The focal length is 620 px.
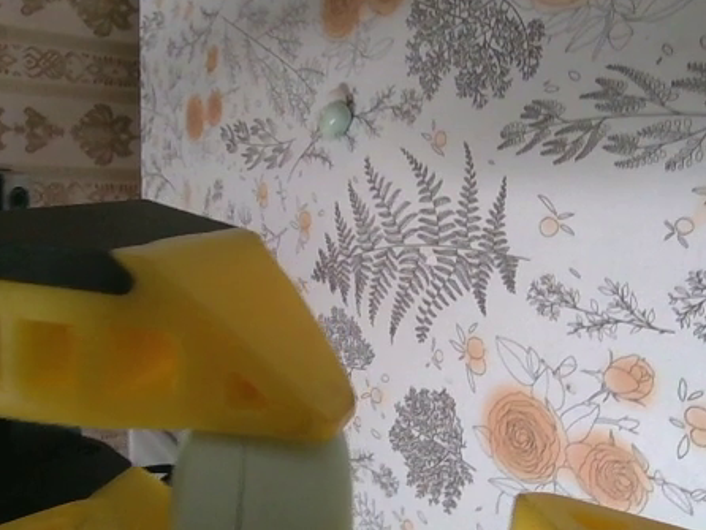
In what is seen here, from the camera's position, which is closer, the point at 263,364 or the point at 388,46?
the point at 263,364

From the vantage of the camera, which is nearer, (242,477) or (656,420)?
(242,477)

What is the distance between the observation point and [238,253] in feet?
0.333

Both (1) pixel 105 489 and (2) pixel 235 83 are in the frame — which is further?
(2) pixel 235 83

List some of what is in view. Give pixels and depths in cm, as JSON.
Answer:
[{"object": "flowery table", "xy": [621, 147], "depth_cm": 23.0}]

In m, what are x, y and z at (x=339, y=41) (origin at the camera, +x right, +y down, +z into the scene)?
(-0.008, -0.128, 0.361)

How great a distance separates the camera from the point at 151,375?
8.4 centimetres

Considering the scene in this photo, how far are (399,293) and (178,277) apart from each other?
25.2 centimetres

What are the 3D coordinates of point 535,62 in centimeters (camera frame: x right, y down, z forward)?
(7.3, -8.1, 25.7)

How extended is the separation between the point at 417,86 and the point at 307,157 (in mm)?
103

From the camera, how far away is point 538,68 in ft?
0.839

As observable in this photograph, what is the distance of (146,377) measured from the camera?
84 millimetres

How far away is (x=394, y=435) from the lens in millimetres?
338

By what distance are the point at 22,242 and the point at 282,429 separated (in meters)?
0.043

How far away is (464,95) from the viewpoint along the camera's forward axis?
28.8cm

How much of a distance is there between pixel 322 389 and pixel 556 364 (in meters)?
0.191

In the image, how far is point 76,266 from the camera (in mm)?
78

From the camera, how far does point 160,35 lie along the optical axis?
586 mm
